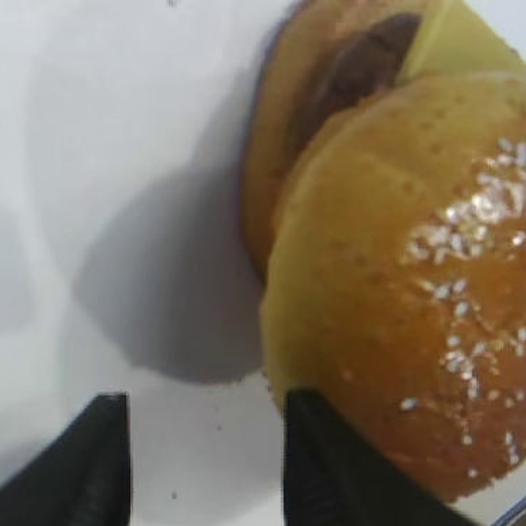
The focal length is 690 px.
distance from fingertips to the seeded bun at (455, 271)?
5.4 centimeters
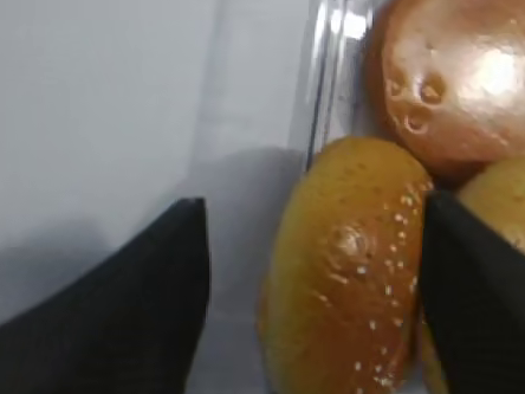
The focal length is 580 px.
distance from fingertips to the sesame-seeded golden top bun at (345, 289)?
4.2 centimeters
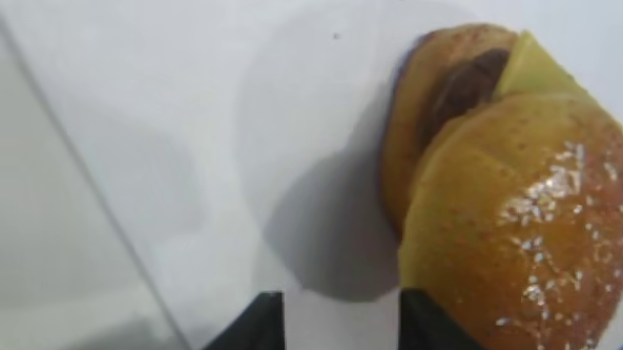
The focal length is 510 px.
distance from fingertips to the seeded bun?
5.6 centimeters
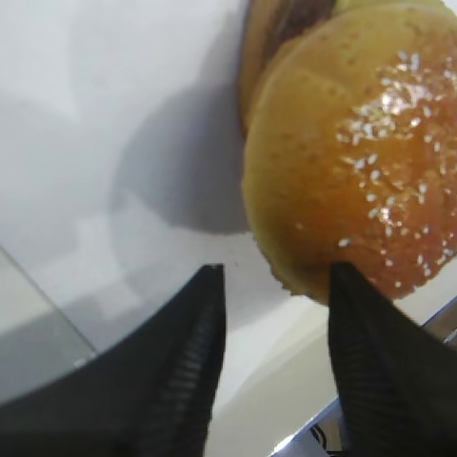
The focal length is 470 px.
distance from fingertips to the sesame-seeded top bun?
5.0 centimeters
